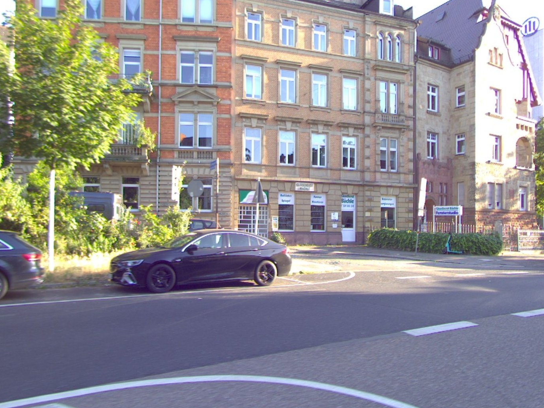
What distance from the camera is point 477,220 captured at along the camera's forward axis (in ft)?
98.0

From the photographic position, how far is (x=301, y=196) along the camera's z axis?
25962 mm

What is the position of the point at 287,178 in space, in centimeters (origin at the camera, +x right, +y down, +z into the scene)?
(96, -157, 2559)

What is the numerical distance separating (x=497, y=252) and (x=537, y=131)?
84.9 ft

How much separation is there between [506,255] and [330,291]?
16.8 meters

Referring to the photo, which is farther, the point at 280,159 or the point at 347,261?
the point at 280,159

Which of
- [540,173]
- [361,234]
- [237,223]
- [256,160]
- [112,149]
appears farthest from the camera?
[540,173]

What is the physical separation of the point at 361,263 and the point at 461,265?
445cm

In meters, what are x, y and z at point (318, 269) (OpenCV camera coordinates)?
(1.67, 2.27, 14.03)

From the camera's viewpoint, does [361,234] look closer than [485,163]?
Yes

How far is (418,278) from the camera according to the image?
12.0 meters

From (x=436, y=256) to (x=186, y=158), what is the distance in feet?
49.2

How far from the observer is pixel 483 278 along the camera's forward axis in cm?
1222

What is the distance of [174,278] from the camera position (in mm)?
8955

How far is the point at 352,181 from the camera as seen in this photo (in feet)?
89.4

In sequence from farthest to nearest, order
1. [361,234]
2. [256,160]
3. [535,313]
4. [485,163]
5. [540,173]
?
1. [540,173]
2. [485,163]
3. [361,234]
4. [256,160]
5. [535,313]

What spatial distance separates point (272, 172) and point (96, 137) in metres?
15.5

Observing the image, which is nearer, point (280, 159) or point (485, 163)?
point (280, 159)

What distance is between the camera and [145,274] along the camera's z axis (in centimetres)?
860

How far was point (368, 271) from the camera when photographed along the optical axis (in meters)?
13.7

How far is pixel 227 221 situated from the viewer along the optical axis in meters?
24.0

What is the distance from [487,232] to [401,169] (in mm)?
7162

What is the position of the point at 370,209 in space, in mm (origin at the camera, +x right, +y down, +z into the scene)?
(6803, 352, 27566)
